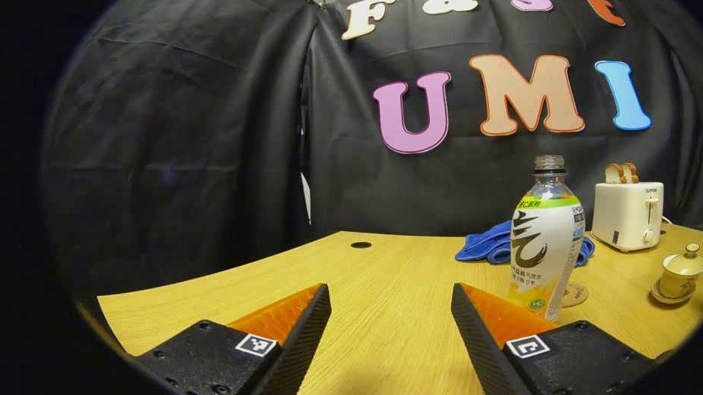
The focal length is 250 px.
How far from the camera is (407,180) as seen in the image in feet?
2.746

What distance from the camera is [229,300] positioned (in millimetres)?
320

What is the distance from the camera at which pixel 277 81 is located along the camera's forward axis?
84.0cm

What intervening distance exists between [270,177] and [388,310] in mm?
682

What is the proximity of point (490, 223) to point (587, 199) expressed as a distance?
1.182 feet

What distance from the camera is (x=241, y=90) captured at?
722 mm

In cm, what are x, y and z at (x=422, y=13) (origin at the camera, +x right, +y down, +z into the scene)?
(25.4, -89.1, 71.8)

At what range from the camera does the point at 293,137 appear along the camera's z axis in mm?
895

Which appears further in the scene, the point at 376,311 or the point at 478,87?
the point at 478,87

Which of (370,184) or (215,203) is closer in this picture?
(215,203)

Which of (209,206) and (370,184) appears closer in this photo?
(209,206)

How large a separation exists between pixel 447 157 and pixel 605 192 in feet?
1.712

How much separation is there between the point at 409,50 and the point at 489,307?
989mm

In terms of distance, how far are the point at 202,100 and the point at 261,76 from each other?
27.0cm

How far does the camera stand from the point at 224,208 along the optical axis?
2.341 ft

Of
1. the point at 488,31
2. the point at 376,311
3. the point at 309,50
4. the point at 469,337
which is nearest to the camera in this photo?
the point at 469,337

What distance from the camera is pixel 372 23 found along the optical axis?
33.66 inches

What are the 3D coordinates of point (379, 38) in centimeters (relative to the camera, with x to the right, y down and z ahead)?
(8.7, -78.5, 83.7)

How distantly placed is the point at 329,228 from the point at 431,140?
519mm

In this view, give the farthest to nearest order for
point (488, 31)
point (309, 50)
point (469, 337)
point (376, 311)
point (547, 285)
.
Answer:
point (309, 50) → point (488, 31) → point (376, 311) → point (547, 285) → point (469, 337)

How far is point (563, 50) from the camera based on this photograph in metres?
0.438

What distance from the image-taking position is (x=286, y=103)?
0.868 metres

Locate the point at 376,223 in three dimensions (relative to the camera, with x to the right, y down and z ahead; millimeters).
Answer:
(90, 107, 876)
